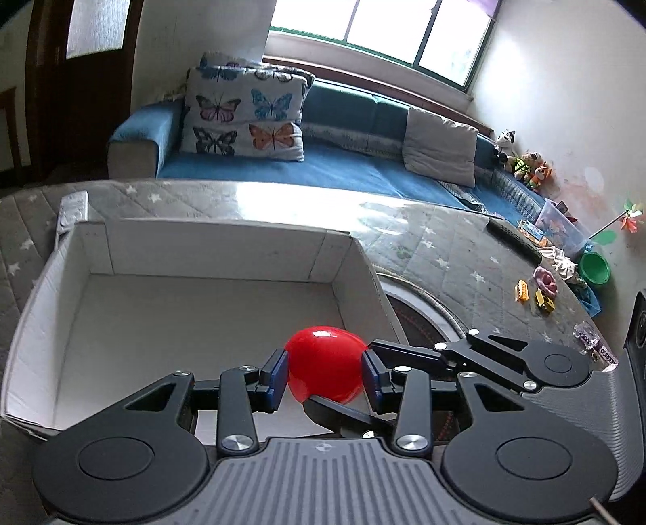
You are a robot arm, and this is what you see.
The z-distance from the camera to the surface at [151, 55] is 3.6 ft.
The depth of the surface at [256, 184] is 1.5 ft.
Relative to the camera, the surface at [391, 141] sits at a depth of 5.7 ft.
